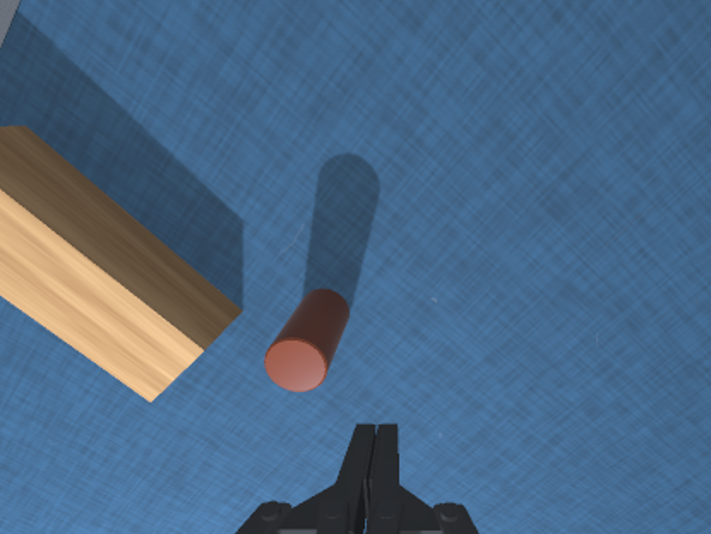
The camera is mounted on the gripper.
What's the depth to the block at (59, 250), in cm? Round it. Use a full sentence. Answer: The block at (59, 250) sits 22 centimeters from the camera.
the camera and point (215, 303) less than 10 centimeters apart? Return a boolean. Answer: false
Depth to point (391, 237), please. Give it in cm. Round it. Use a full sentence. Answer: Point (391, 237) lies at roughly 24 centimeters from the camera.
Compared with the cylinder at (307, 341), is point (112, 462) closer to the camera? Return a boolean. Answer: false
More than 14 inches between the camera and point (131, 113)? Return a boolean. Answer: false
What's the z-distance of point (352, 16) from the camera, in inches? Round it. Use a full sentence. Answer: The estimated depth of point (352, 16) from the camera is 8 inches.
